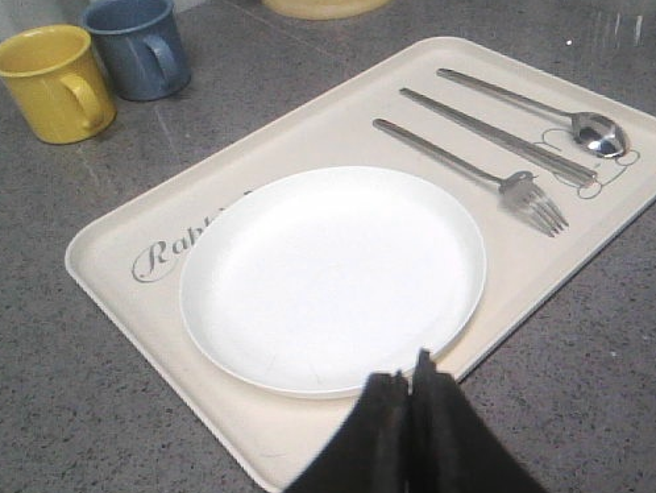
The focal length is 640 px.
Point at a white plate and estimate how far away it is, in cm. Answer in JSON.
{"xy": [340, 270], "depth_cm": 40.9}
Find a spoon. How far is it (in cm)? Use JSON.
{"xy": [598, 135], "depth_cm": 48.3}
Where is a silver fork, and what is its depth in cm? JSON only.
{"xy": [524, 201], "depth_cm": 44.5}
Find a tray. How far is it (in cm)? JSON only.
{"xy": [127, 257], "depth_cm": 43.1}
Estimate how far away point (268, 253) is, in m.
0.423
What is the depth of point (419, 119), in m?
0.522
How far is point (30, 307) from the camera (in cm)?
40.8
